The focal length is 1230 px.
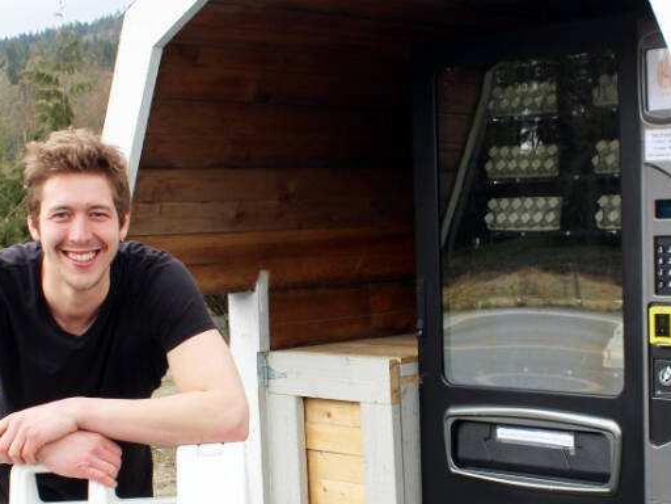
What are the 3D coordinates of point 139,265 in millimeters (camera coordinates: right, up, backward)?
(-410, -30, -2612)

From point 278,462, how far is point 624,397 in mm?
1523

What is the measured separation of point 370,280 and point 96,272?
2.73 metres

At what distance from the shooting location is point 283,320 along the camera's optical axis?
4.75 metres

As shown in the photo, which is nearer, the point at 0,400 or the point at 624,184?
the point at 0,400

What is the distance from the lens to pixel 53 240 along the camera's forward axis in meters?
2.46

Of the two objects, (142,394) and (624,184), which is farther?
(624,184)

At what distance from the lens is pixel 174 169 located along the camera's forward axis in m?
4.45

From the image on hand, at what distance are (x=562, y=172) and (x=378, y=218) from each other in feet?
4.76

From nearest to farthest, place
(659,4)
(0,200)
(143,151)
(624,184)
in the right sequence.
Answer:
(659,4) < (624,184) < (143,151) < (0,200)

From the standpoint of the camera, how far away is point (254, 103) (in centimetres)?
468

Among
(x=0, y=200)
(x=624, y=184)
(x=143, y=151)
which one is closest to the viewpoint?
(x=624, y=184)

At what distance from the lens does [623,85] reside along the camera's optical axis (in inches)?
141

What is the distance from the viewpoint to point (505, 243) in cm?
404

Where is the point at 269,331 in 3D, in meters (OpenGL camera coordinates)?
(-0.25, -0.30, -4.68)

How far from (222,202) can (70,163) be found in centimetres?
211

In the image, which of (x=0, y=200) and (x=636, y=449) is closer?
(x=636, y=449)

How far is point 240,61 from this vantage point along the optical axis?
179 inches

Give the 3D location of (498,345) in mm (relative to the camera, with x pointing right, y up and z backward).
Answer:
(545, -313, -4067)

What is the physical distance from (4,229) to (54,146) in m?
13.0

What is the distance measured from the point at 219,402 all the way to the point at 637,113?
1744mm

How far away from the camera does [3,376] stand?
8.52 feet

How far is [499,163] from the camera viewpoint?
4.05 m
